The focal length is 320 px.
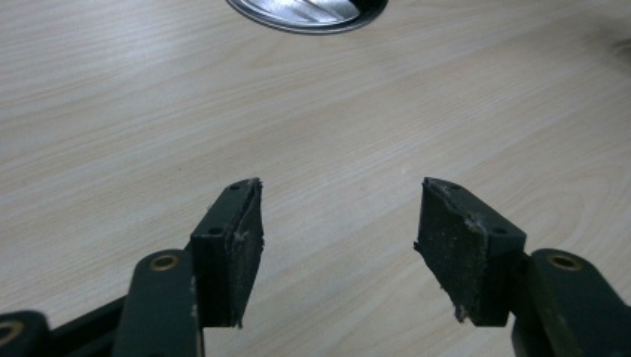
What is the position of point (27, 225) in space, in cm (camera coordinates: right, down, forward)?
(-13.6, 2.2, 15.1)

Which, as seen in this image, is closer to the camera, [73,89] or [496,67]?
[73,89]

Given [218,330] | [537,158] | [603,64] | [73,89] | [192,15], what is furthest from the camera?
[603,64]

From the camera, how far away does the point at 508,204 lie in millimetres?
192

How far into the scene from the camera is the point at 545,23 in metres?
0.306

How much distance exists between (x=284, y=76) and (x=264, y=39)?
0.136 feet

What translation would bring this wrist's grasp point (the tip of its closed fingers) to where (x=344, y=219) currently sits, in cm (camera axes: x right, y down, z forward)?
(0.6, 1.4, 6.0)

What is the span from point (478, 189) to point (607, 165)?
0.106 meters

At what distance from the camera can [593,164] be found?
8.60 inches

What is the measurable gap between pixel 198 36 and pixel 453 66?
0.640 ft

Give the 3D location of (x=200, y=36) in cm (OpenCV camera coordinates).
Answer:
(-8.4, -10.4, 23.4)

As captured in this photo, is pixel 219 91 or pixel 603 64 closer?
pixel 219 91

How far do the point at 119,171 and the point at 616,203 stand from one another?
0.978 ft

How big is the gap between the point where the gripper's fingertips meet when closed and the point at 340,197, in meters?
0.067

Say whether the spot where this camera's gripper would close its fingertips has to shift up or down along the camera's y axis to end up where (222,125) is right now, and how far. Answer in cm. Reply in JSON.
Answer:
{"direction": "up", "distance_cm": 4.0}

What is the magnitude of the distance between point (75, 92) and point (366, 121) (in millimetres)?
180

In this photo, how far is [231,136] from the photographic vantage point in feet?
0.629

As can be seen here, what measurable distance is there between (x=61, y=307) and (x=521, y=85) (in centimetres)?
32.1

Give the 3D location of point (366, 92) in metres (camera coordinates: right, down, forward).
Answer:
(0.036, -0.060, 0.225)

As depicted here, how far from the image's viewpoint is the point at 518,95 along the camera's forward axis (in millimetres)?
245

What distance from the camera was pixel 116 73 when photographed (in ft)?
0.673

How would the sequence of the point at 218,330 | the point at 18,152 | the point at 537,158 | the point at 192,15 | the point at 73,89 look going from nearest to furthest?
the point at 218,330
the point at 18,152
the point at 73,89
the point at 537,158
the point at 192,15

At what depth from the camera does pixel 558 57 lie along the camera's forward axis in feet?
0.917

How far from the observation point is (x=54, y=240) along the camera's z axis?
149 millimetres

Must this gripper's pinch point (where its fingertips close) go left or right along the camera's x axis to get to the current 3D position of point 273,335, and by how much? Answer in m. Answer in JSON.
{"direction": "left", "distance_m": 0.028}

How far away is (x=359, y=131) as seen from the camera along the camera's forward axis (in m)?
0.206

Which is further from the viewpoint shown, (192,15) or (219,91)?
(192,15)
